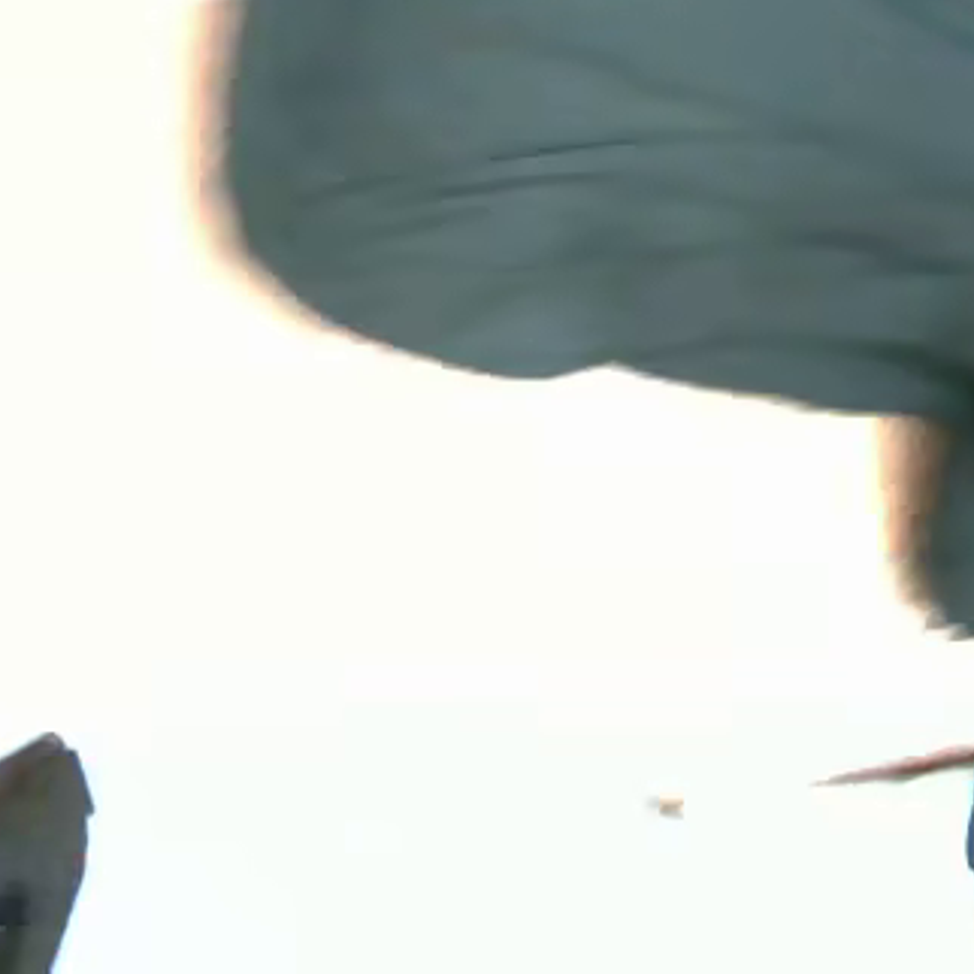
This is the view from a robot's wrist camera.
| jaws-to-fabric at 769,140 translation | 79 mm to the right; 22 mm up; 267 mm forward |
